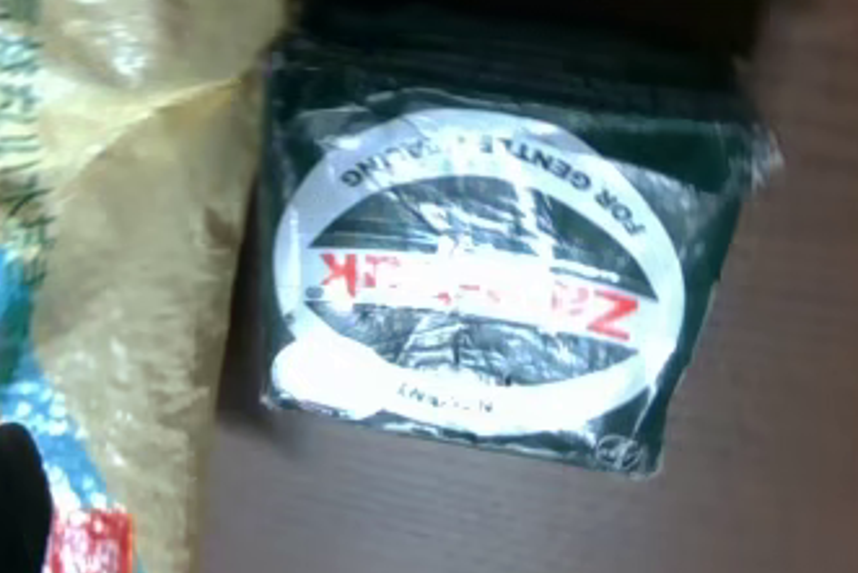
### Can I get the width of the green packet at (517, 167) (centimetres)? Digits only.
6.1

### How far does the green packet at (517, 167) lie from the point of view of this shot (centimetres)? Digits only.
10.4

